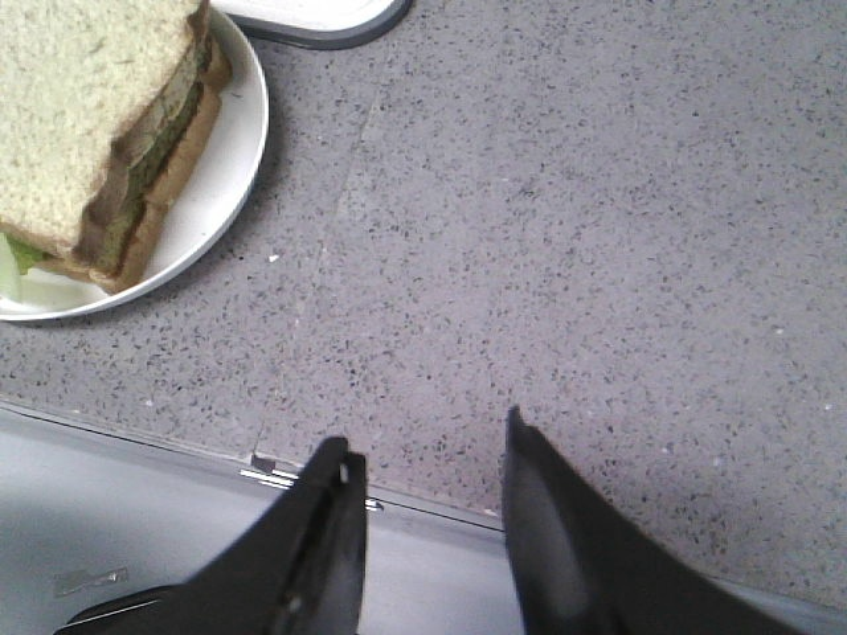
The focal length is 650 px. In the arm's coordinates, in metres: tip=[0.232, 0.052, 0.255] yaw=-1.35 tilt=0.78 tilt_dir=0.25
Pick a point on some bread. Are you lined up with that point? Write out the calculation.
Bread: at (78, 93)
Going straight down, the gripper lands at: (447, 541)
Offset right in the image ≈ -0.148 m
Offset up in the image ≈ 0.175 m
Image right, in the arm's axes = (cos(yaw), sin(yaw)) = (cos(-1.35), sin(-1.35)) = (0.219, -0.976)
Image up, in the arm's axes = (-sin(yaw), cos(yaw)) = (0.976, 0.219)
Move = offset right × image right + offset up × image up = -0.148 × (0.219, -0.976) + 0.175 × (0.976, 0.219) = (0.138, 0.183) m
Target = tip + move = (0.232, 0.052) + (0.138, 0.183) = (0.370, 0.235) m
Distance to move = √(0.138² + 0.183²) = 0.229 m
Lined up (within 0.02 m)? 0.229 ≥ 0.02, so no
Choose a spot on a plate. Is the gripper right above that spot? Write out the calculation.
Plate: at (226, 187)
Going straight down, the gripper lands at: (447, 541)
Offset right in the image ≈ -0.094 m
Offset up in the image ≈ 0.148 m
Image right, in the arm's axes = (cos(yaw), sin(yaw)) = (cos(-1.35), sin(-1.35)) = (0.219, -0.976)
Image up, in the arm's axes = (-sin(yaw), cos(yaw)) = (0.976, 0.219)
Move = offset right × image right + offset up × image up = -0.094 × (0.219, -0.976) + 0.148 × (0.976, 0.219) = (0.124, 0.124) m
Target = tip + move = (0.232, 0.052) + (0.124, 0.124) = (0.356, 0.176) m
Distance to move = √(0.124² + 0.124²) = 0.175 m
Lined up (within 0.02 m)? 0.175 ≥ 0.02, so no
